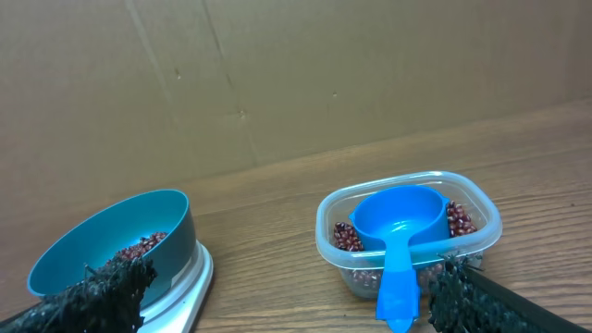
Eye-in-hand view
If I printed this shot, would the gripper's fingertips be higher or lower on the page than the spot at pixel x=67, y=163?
lower
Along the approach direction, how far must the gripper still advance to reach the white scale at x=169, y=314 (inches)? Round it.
roughly 6 inches
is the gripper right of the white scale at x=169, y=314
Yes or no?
yes
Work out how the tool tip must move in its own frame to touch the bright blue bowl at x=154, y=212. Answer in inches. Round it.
7 inches to the left; 6 inches down; 11 inches forward
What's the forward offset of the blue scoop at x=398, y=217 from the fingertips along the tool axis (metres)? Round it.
roughly 0.20 metres
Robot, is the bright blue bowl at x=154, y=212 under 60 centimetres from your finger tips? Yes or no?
yes
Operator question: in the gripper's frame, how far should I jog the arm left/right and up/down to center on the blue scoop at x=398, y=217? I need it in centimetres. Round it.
11 centimetres to the right; 12 centimetres down
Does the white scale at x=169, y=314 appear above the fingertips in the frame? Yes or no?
no
